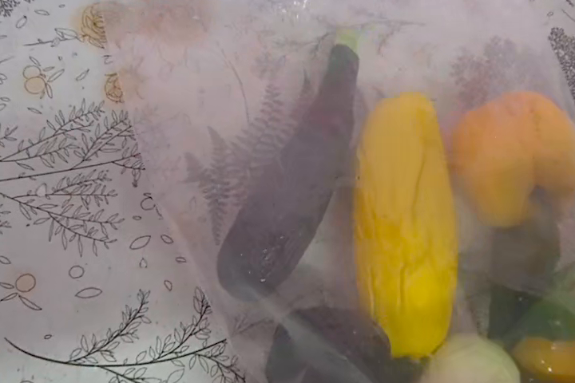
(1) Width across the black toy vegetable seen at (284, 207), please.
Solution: 3.5 cm
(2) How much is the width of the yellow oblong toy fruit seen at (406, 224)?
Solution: 4.8 cm
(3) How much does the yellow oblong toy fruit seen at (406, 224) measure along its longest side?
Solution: 12.2 cm
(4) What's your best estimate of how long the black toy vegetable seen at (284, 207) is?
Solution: 14.3 cm
